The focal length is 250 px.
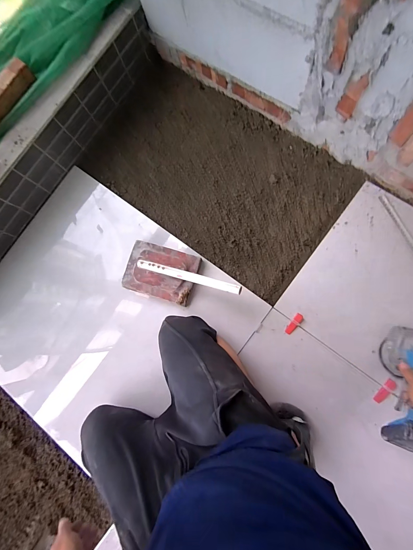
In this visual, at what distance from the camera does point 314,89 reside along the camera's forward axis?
0.68 meters

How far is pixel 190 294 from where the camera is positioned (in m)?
0.80

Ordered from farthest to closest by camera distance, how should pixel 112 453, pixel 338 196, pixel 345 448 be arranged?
1. pixel 338 196
2. pixel 345 448
3. pixel 112 453

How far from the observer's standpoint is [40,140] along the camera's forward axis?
854 millimetres

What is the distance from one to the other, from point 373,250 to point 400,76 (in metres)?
0.41

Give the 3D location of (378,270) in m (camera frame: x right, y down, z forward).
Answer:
(0.516, -0.011, 0.741)

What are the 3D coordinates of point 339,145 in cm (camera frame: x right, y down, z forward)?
(40.2, -38.6, 77.5)

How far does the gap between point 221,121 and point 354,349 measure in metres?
0.86

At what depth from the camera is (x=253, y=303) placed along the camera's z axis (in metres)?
0.77

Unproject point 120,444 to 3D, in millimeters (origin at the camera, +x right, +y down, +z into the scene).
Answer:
(-203, 406, 587)

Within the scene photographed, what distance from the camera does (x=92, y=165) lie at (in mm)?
989

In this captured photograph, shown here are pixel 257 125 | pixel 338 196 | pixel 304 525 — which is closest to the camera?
pixel 304 525

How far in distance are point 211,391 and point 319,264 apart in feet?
1.64

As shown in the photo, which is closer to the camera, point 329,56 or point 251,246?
point 329,56

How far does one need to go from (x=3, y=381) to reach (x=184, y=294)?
147.8 centimetres

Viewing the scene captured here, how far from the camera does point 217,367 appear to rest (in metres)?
0.56

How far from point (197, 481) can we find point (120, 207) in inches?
32.51

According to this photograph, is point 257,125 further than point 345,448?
Yes

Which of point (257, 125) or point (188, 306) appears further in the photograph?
point (257, 125)

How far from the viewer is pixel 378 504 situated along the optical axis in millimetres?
599

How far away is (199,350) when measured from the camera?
0.60 m

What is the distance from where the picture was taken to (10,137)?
0.83m

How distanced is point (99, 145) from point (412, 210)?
3.568ft
